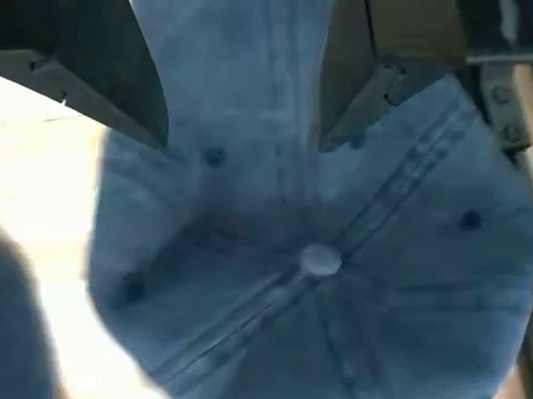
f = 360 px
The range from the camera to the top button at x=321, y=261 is 15 centimetres.
